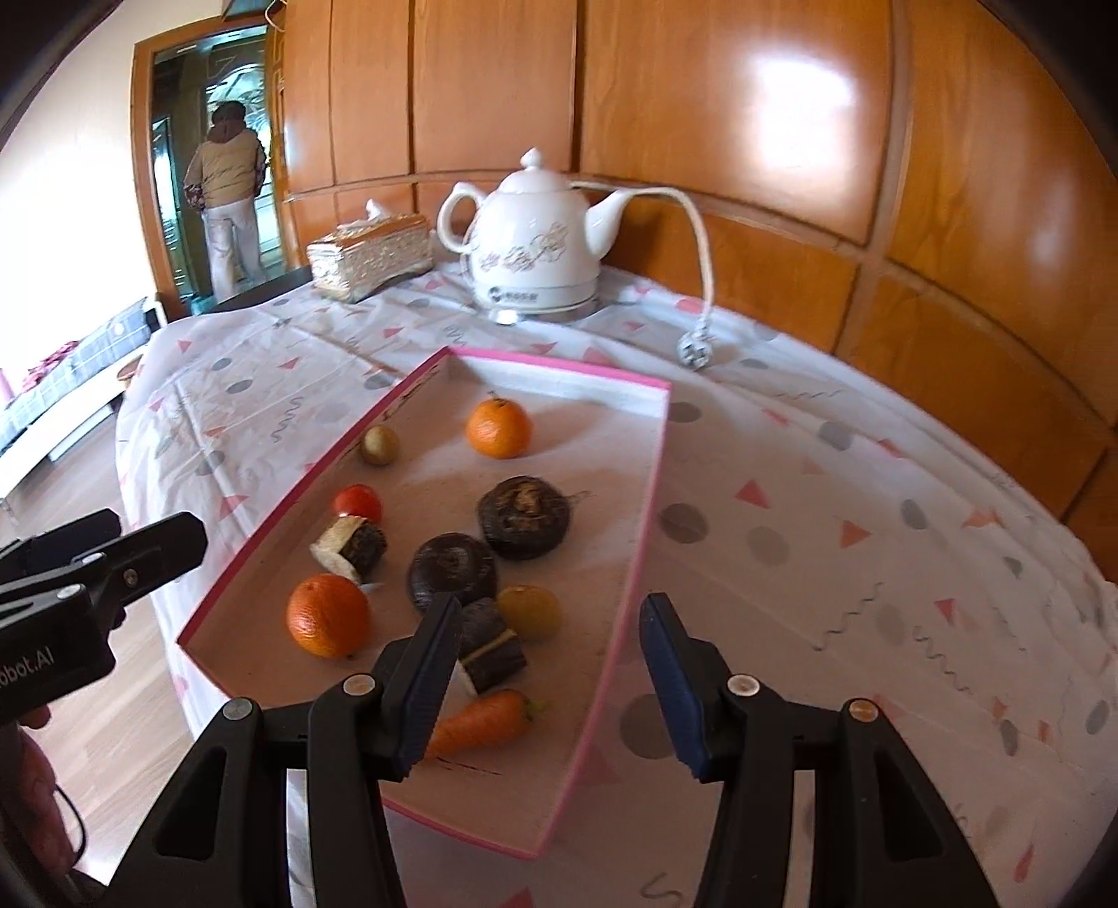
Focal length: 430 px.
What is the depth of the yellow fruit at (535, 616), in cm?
19.1
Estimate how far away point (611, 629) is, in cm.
18.9
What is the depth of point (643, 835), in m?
0.123
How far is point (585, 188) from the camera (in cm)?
45.5
